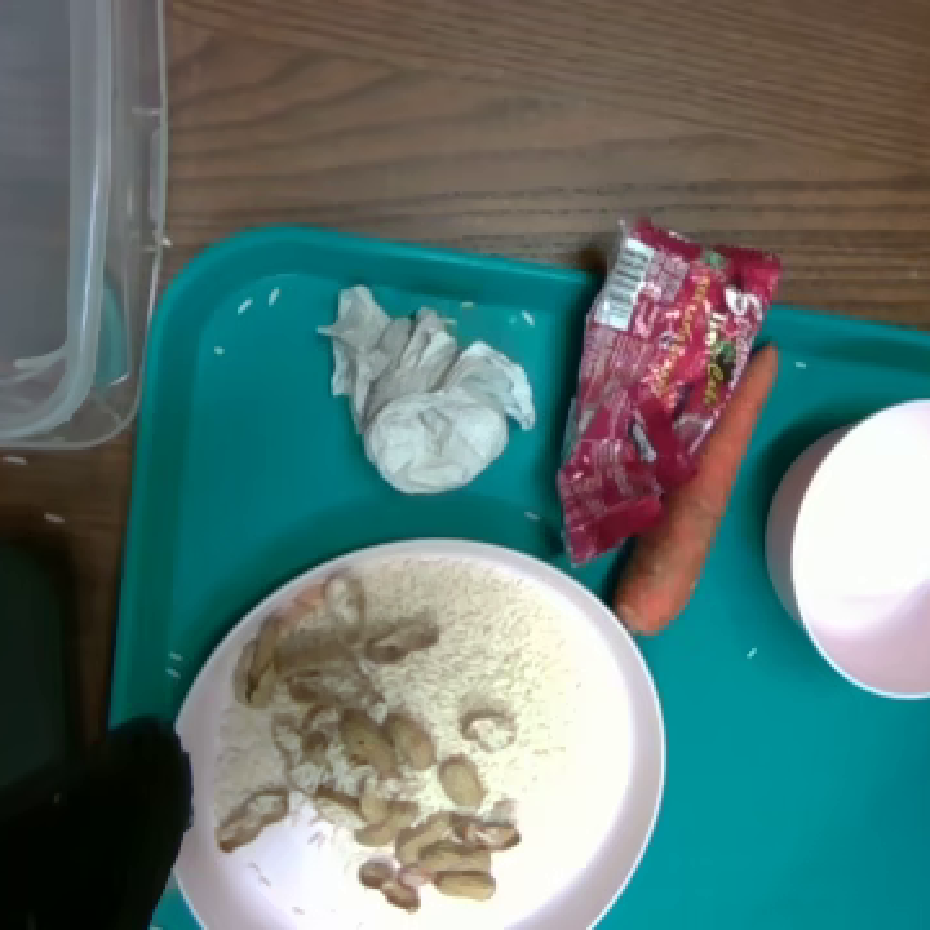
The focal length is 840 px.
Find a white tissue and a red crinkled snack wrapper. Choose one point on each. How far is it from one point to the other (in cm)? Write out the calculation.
White tissue: at (435, 396), depth ≈ 29.8 cm
Red crinkled snack wrapper: at (680, 306), depth ≈ 31.8 cm
Offset in the image plane ≈ 9.6 cm
Depth offset = 31.8 - 29.8 = 2.0 cm
Total distance = √(offset in the image plane² + depth offset²) = √(9.6² + 2.0²) = 9.8 cm
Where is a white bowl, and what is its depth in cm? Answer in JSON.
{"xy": [905, 533], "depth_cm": 38.0}
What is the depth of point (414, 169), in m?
0.322
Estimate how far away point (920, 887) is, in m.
0.402
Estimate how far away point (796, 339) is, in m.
0.360
